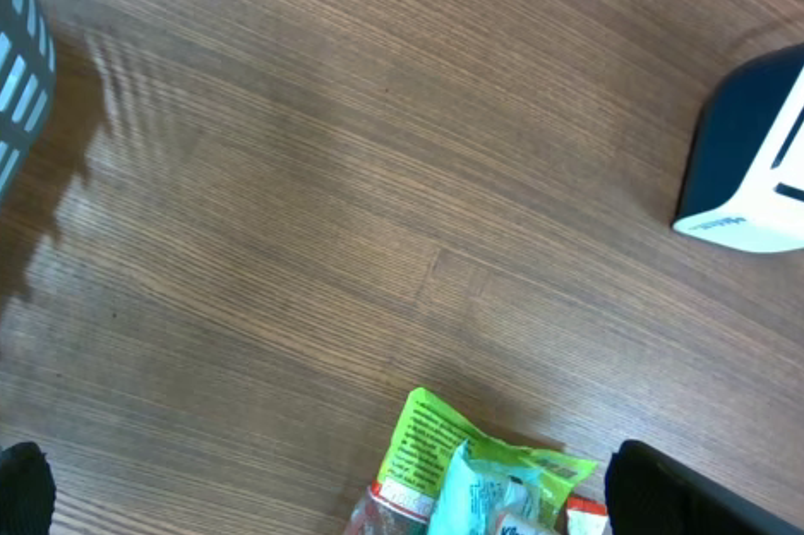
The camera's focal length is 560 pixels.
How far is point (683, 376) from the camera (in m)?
0.397
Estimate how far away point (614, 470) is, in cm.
9.4
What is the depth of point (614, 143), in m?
0.381
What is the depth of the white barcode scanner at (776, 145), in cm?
35.5
